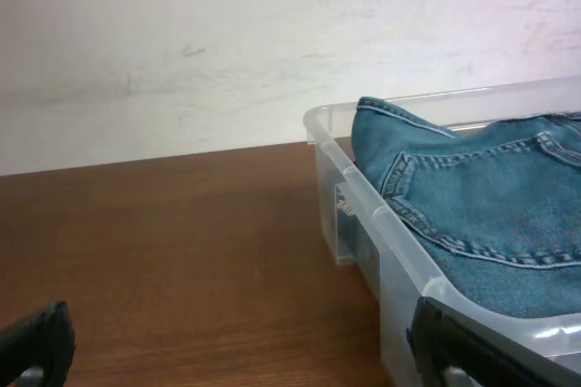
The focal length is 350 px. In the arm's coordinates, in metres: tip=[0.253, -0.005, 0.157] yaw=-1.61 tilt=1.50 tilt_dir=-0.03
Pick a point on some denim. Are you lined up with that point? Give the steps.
Denim: pixel (484, 189)
Going straight down, the gripper lands: below the image
Error right in the image ≈ 0.174 m
Error up in the image ≈ 0.162 m
Image right, in the arm's axes = (cos(yaw), sin(yaw)) = (cos(-1.61), sin(-1.61)) = (-0.039, -0.999)
Image up, in the arm's axes = (-sin(yaw), cos(yaw)) = (0.999, -0.039)
Move = error right × image right + error up × image up = 0.174 × (-0.039, -0.999) + 0.162 × (0.999, -0.039) = (0.155, -0.180) m
Target = tip + move = (0.253, -0.005) + (0.155, -0.180) = (0.408, -0.185) m
Length of the move = √(0.155² + (-0.180)²) = 0.238 m
Lined up (within 0.02 m)? 0.238 ≥ 0.02, so no
